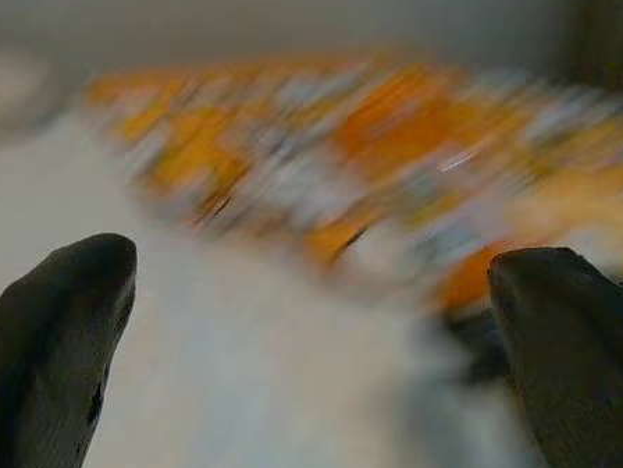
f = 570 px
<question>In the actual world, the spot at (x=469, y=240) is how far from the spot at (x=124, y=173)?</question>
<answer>0.450 metres</answer>
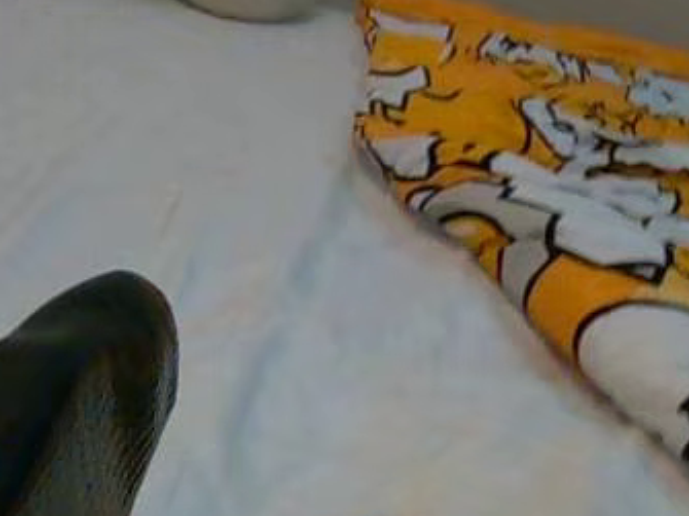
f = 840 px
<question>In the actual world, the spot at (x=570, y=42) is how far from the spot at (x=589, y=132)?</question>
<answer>0.339 metres</answer>
